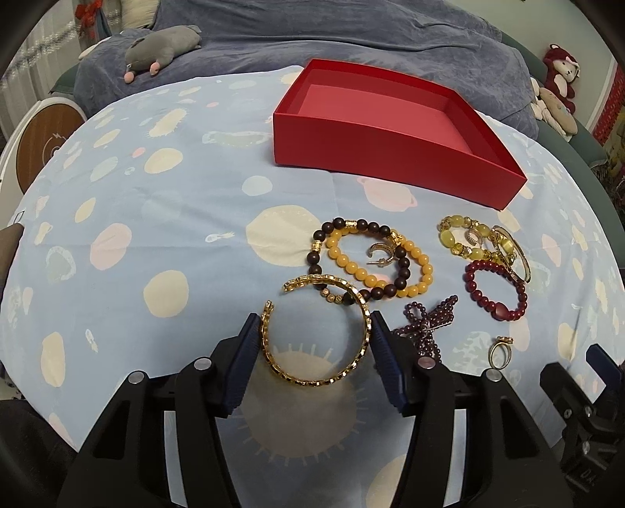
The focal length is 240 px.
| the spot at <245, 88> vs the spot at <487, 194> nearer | The spot at <487, 194>. |
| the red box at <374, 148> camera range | 175 millimeters. |
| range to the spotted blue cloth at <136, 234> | 153 millimeters. |
